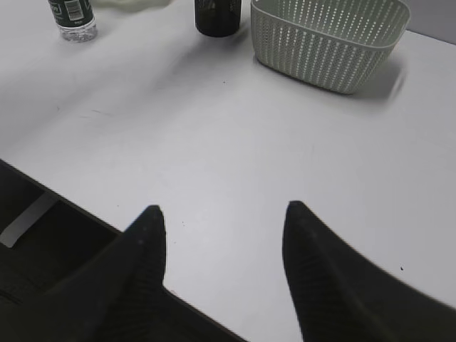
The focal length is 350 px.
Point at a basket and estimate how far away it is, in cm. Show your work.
Pixel: (330, 44)
Endpoints: (254, 47), (393, 47)
Size in pixels = 393 - 254 = 139 px
Physical size ≈ 18.9 cm
Depth = focal length · physical size / size in pixels = 350 · 18.9 / 139 = 47.6 cm
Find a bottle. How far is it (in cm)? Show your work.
Pixel: (73, 14)
Endpoints: (57, 23), (93, 14)
Size in pixels = √((93 - 57)² + (23 - 14)²) = 37 px
Physical size ≈ 5.5 cm
Depth = focal length · physical size / size in pixels = 350 · 5.5 / 37 = 52.0 cm
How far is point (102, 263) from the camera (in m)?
0.08
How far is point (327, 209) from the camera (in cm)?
37.9
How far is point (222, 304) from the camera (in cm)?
31.7
